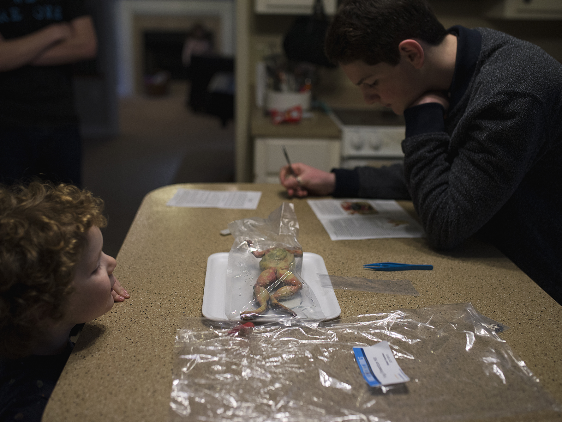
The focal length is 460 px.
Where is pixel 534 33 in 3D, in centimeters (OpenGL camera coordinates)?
(151, 106, -278)

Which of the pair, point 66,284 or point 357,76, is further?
point 357,76

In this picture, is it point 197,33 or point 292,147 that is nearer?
point 292,147

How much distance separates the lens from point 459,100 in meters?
1.09

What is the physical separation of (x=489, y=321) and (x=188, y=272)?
55cm

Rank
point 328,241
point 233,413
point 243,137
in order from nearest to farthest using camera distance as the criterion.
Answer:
1. point 233,413
2. point 328,241
3. point 243,137

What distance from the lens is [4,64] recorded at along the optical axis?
68.6 inches

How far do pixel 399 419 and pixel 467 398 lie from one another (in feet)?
0.33

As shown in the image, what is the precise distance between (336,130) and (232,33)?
6.90m

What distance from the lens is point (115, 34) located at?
5131 millimetres

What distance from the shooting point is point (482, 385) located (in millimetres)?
613

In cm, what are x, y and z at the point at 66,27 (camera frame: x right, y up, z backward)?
(-87, 74, -187)

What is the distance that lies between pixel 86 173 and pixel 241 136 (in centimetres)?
211

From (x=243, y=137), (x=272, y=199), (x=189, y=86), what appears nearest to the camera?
(x=272, y=199)

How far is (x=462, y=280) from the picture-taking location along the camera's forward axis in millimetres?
900

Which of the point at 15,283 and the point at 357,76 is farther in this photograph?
the point at 357,76

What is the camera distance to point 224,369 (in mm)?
628

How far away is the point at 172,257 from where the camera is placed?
97 centimetres

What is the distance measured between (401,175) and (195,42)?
7369 millimetres

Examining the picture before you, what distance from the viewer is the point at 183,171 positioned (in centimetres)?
441

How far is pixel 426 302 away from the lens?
816mm

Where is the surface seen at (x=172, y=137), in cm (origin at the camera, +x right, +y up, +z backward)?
(-130, 88, -559)

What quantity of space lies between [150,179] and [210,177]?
0.53 metres
